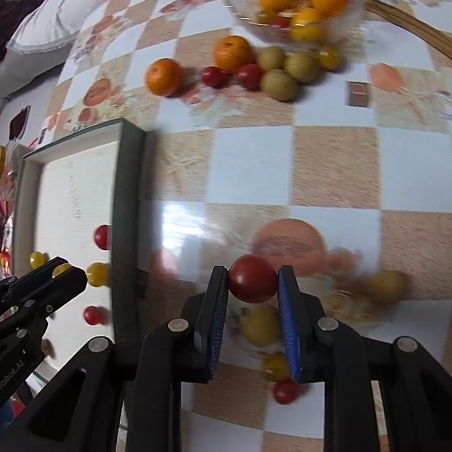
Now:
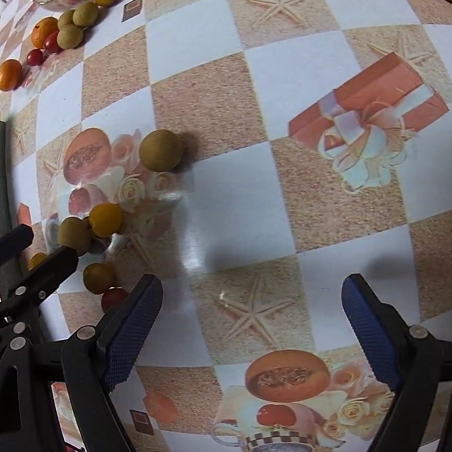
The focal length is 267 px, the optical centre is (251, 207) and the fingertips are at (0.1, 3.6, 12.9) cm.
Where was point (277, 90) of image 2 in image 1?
out of view
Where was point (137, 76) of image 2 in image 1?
[367, 192]
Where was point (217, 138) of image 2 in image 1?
[423, 286]
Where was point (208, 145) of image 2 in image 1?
[416, 290]
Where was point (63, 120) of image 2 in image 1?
[259, 189]
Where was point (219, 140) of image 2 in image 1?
[423, 288]
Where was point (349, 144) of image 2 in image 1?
out of view
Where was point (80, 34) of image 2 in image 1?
[294, 90]
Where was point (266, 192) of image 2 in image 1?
[438, 334]
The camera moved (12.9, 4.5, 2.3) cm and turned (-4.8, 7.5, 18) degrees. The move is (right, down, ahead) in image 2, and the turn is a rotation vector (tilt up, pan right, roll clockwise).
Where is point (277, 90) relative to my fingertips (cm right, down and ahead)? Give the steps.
In image 1: out of view, so can't triangulate
Depth by eye ~ 14.3 cm
Right of the camera ~ 1.5 cm
Down from the camera ~ -6.8 cm
Offset = (right, down, depth) - fingertips = (1.5, -6.8, 14.3) - (0.1, 3.6, 12.9) = (1.4, -10.4, 1.4) cm
If I closed now, would that point be between the fingertips? no
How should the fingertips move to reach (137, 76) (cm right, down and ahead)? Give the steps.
In image 1: (367, 192)
Lens distortion: too large to triangulate
Depth by eye ~ 15.9 cm
Right of the camera ~ -8.0 cm
Down from the camera ~ -9.3 cm
Offset = (right, down, depth) - fingertips = (-8.0, -9.3, 15.9) - (0.1, 3.6, 12.9) = (-8.1, -12.9, 3.0) cm
If I closed now, would that point be between the fingertips? no
